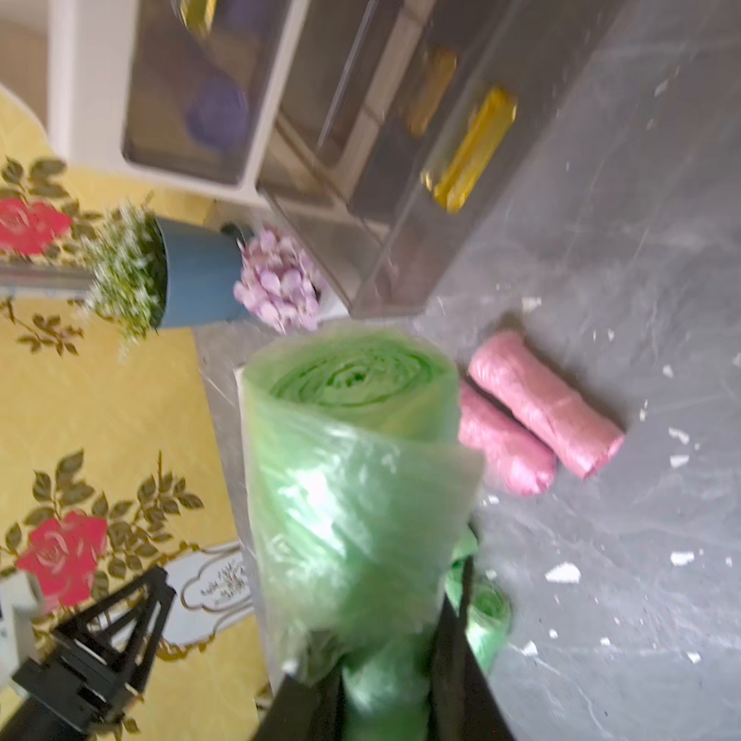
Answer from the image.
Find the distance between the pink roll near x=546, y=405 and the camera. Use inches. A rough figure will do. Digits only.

10

